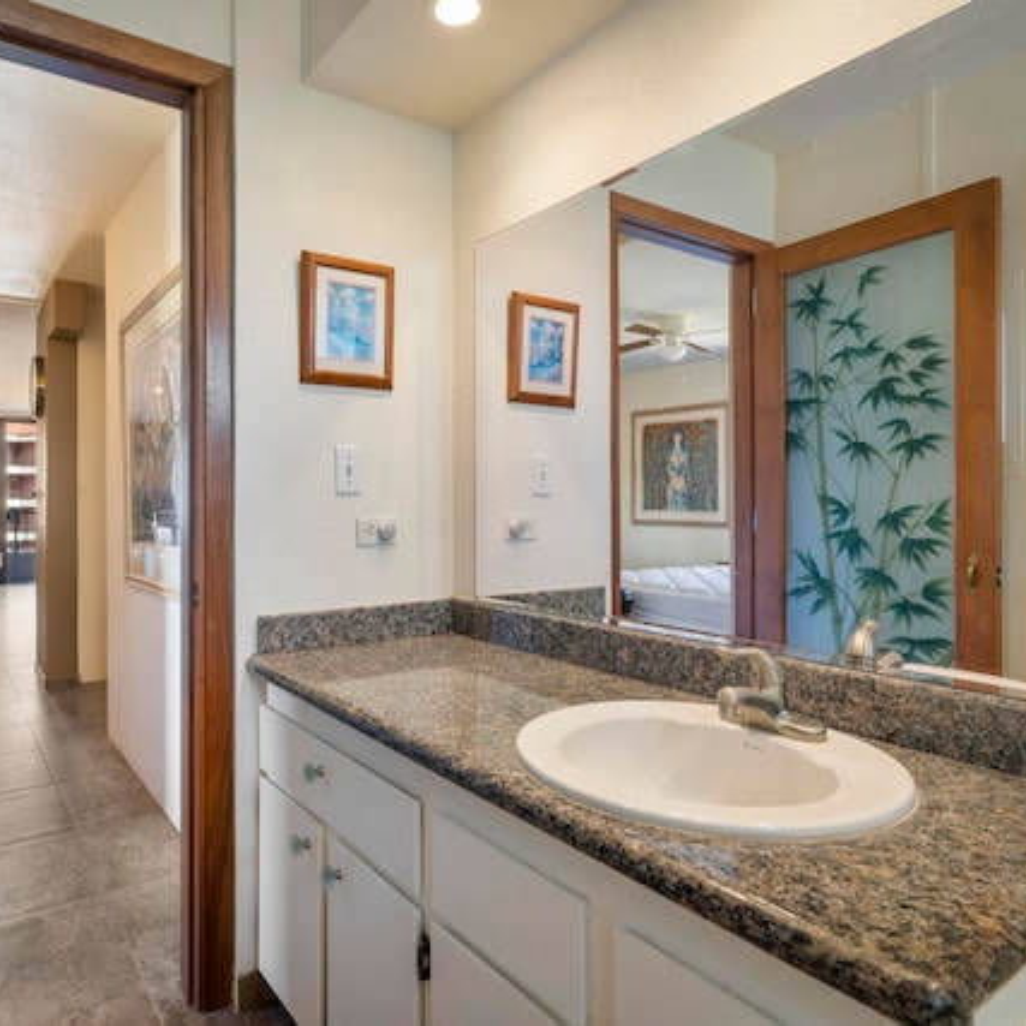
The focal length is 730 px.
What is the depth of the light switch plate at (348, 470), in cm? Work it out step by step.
Opposite edges: (345, 444), (347, 495)
Real size ≈ 12.7 cm
Size in pixels = sqrt((347 - 345)^2 + (495 - 444)^2) = 51 px
Distance from the camera = focal length * real size / size in pixels = 730 * 12.7 / 51 = 181.8 cm
